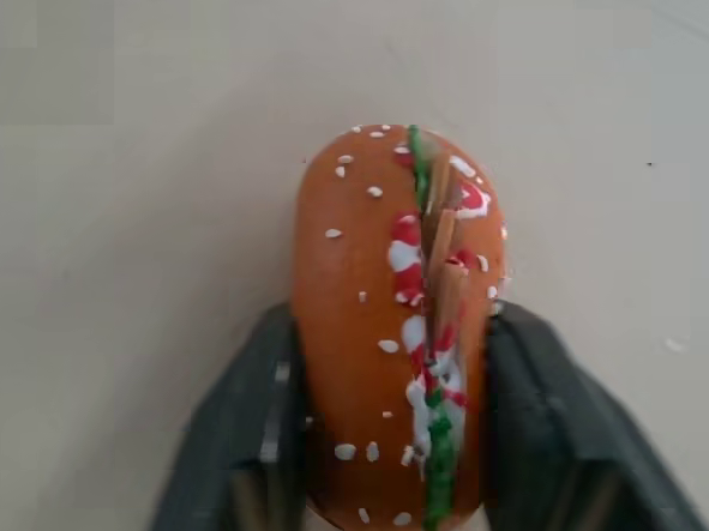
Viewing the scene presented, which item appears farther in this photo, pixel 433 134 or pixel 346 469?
pixel 433 134

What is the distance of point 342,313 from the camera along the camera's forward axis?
72 mm

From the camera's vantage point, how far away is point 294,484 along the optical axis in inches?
2.54

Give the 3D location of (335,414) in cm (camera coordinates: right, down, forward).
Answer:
(-0.3, 2.2, 7.0)

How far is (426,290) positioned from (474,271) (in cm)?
1.0

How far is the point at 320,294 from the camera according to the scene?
0.075 metres

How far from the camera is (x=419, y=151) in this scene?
0.087 meters

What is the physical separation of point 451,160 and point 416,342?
3.7 centimetres

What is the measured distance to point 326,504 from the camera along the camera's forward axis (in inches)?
2.85

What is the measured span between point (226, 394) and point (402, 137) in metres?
0.057

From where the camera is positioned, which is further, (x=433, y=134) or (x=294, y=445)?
(x=433, y=134)

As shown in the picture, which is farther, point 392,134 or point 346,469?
point 392,134

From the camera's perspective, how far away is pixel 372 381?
0.069 metres

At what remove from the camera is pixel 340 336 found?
0.234 ft

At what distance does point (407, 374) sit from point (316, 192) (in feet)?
0.121

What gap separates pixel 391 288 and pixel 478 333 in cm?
1.6

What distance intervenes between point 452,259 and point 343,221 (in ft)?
0.062

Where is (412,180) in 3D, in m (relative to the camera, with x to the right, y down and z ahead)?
(0.010, -0.015, 0.082)

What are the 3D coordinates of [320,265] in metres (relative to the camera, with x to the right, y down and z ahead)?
(-0.006, 0.000, 0.077)

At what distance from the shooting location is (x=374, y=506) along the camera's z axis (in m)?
0.070

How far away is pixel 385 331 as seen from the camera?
7.0cm
